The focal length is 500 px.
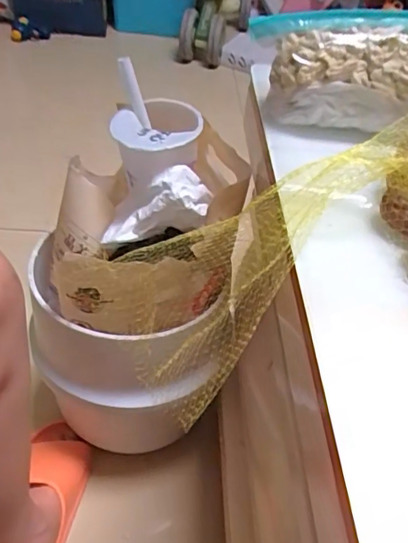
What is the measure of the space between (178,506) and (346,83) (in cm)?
54.7

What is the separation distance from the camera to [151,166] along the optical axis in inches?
19.73

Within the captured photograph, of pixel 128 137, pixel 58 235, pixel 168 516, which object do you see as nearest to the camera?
pixel 128 137

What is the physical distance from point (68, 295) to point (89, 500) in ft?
1.101

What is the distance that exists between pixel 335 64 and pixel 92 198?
0.903 ft

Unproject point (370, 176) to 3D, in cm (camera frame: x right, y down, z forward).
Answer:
(10.2, -5.7, 30.6)

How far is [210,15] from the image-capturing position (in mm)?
1808

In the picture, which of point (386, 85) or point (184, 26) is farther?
point (184, 26)

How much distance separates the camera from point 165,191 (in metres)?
0.474

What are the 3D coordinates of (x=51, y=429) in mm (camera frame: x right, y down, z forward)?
(-209, 219, 683)

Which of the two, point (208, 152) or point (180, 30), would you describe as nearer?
point (208, 152)

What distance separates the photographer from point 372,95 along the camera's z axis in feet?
1.311

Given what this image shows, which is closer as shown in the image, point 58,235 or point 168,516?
point 58,235

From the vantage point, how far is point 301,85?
40.5 centimetres

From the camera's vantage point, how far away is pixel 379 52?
39.5cm

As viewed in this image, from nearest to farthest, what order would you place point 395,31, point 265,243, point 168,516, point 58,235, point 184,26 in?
1. point 265,243
2. point 395,31
3. point 58,235
4. point 168,516
5. point 184,26

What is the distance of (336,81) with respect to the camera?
39.7cm

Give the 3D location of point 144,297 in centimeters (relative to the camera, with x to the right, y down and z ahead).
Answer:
(-5.5, 2.5, 46.6)

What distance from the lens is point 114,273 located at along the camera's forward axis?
0.454 metres

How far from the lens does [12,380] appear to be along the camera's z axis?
1.131 feet

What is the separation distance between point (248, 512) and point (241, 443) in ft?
0.255

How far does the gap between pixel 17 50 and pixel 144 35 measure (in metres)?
0.496
